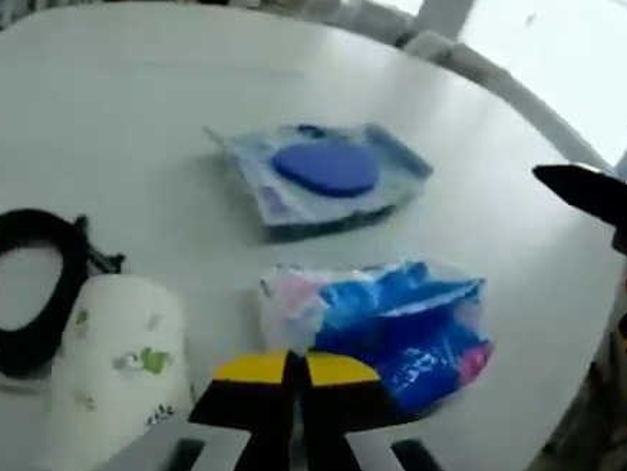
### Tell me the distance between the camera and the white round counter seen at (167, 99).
28.2 centimeters

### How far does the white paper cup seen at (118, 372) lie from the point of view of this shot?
7.3 centimeters

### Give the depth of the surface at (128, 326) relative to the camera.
8.8 centimeters

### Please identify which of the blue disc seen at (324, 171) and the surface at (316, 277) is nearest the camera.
The surface at (316, 277)

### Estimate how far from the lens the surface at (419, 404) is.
13.3 centimeters

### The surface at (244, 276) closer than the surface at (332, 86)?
Yes

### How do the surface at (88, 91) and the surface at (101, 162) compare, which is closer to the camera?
The surface at (101, 162)

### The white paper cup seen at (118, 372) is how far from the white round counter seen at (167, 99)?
30.0 centimeters

